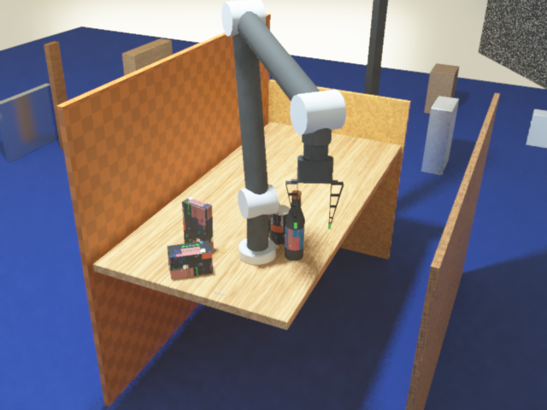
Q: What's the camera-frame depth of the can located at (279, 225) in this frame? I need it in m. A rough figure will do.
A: Approx. 2.0 metres.
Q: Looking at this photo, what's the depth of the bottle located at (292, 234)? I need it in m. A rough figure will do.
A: Approx. 1.9 metres.
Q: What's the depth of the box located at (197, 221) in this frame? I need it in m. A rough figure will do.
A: Approx. 1.9 metres.
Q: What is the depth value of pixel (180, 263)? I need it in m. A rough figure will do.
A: Approx. 1.8 metres.
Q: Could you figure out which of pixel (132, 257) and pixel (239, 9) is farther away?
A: Pixel (132, 257).
